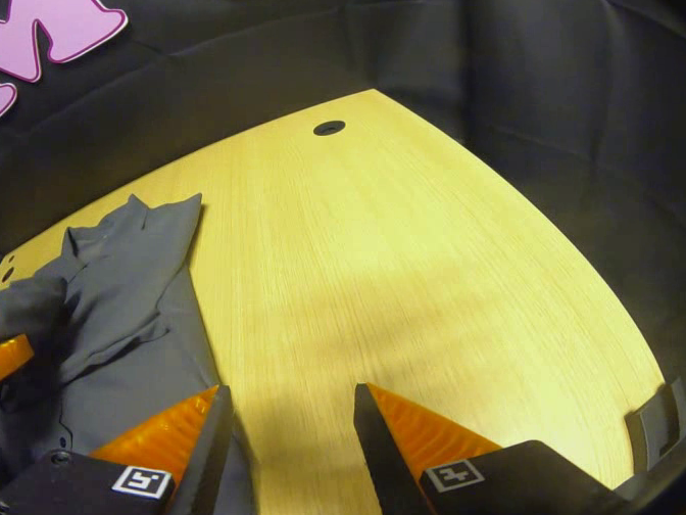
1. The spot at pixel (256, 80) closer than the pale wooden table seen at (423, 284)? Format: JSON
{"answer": false}
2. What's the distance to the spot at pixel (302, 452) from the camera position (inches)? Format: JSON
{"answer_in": 7.0}
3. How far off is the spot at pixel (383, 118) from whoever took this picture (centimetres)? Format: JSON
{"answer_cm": 47.3}
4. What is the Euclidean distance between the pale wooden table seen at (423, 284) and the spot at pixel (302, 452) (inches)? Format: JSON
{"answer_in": 6.4}
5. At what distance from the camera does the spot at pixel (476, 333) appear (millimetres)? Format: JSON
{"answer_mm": 212}
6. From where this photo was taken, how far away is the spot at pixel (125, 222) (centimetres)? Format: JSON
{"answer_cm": 42.4}
